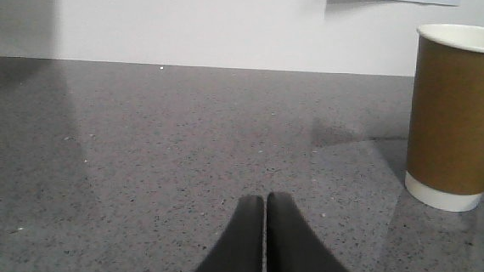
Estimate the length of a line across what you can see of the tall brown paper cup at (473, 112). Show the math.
Real span ≈ 14.3 cm
Endpoints: (466, 210), (481, 27)
Span in the image = sqrt((481 - 466)^2 + (210 - 27)^2) = 184 px
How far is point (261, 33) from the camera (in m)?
0.633
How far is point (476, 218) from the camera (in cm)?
30.8
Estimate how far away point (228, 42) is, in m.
0.638
